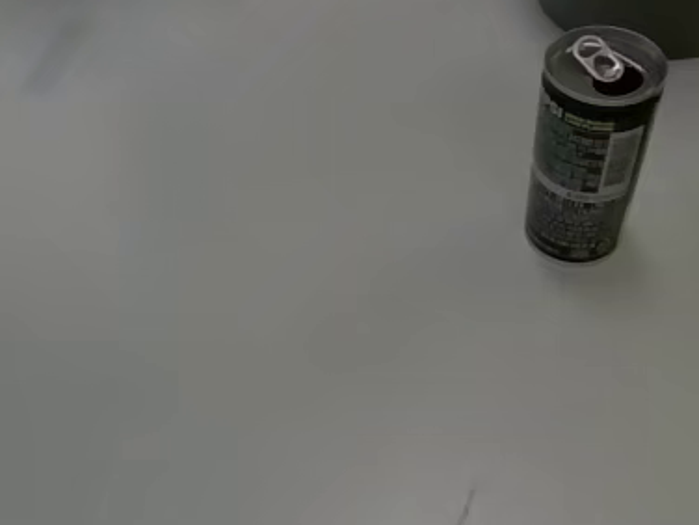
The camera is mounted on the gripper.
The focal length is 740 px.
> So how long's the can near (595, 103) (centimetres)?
11.3
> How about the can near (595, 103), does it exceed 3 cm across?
yes
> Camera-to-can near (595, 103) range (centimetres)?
29.7
